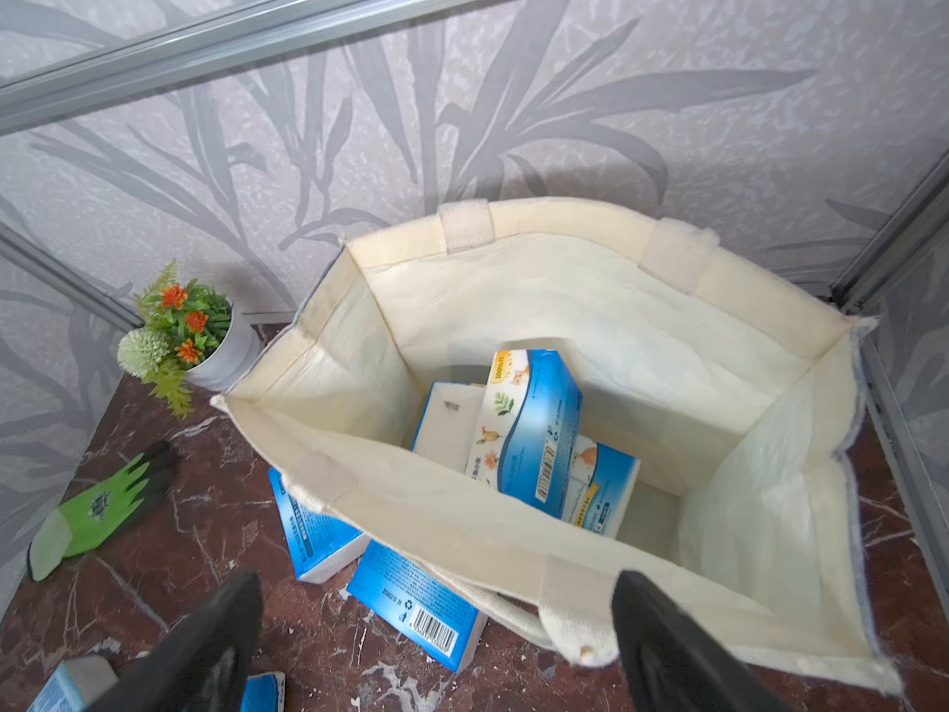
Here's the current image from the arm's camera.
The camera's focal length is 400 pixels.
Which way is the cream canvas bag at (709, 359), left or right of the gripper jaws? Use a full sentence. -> Measured against the claw, the cream canvas bag at (709, 359) lies right.
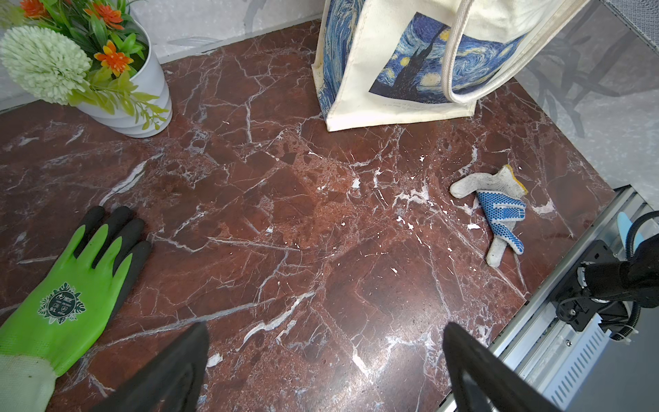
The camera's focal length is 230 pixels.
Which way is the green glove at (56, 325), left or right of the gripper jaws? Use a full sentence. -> Measured against the claw, the green glove at (56, 325) lies left.
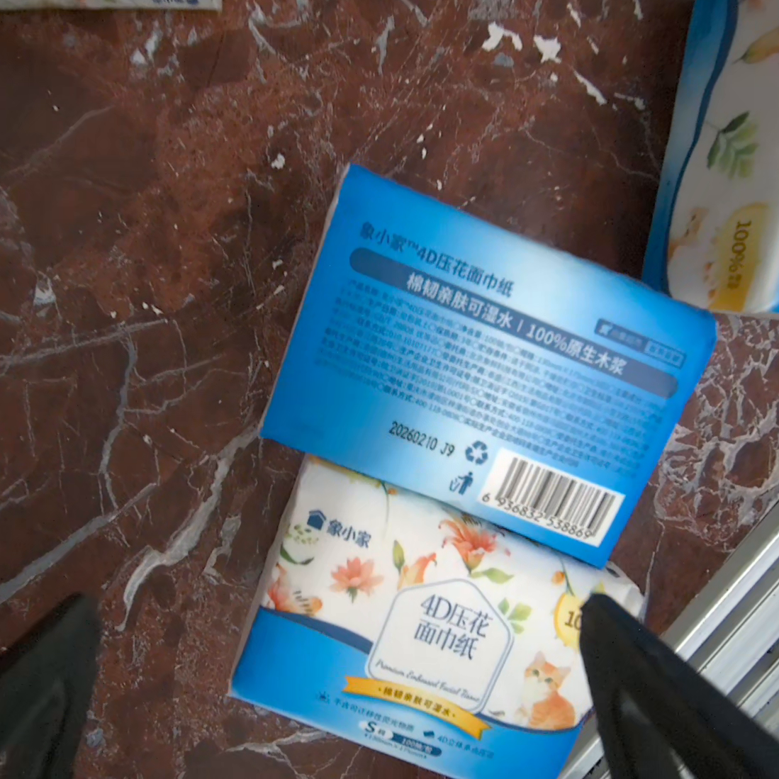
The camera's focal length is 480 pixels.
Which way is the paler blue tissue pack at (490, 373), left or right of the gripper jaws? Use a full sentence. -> Measured against the claw, the paler blue tissue pack at (490, 373) lies right.
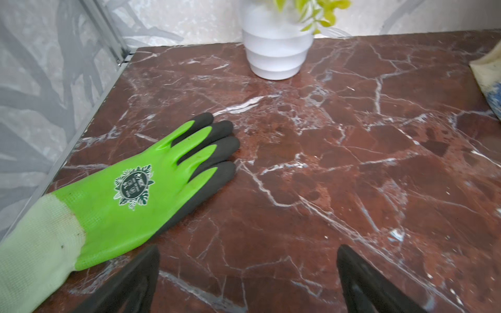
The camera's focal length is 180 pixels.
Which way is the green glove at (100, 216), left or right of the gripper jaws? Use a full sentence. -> Measured against the claw, the green glove at (100, 216) lies left.
